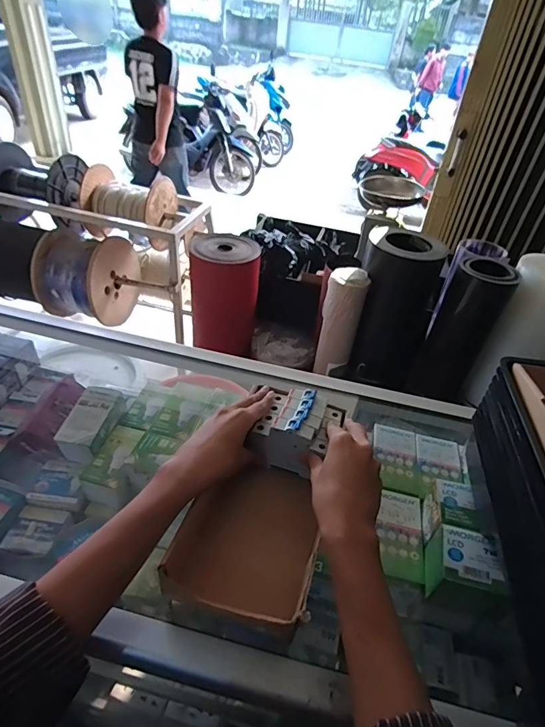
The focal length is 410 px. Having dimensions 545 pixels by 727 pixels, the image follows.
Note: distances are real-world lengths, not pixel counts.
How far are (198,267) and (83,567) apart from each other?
127.5 centimetres

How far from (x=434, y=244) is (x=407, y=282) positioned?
5.50 inches

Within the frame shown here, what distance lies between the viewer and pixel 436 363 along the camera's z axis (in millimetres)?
1360

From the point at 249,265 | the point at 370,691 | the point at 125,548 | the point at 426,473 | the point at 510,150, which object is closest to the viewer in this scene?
the point at 370,691

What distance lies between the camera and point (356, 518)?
319 mm

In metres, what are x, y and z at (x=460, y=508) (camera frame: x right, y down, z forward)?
(0.216, 0.166, 0.458)

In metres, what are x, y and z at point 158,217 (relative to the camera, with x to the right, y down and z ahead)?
(-0.441, -0.563, 1.649)

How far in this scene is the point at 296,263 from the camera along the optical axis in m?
1.751

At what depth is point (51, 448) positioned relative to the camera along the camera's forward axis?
0.601m

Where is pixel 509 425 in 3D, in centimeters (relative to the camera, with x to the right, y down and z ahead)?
(22.6, 5.9, 38.6)

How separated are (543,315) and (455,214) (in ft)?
3.740

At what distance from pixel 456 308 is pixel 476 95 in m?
1.258

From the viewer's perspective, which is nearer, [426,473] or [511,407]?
[511,407]

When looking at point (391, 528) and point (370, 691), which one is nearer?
point (370, 691)

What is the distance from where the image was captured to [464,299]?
1.236 m

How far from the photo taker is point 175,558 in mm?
366

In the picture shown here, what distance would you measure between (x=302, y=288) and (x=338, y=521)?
1.570 m

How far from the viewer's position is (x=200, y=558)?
0.384m

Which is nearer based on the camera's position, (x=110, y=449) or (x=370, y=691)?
(x=370, y=691)

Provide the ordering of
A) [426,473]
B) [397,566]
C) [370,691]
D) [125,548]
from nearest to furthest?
1. [370,691]
2. [125,548]
3. [397,566]
4. [426,473]

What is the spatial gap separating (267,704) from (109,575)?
0.158 metres

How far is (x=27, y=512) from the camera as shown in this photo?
53.7 cm

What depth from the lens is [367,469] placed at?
0.356m
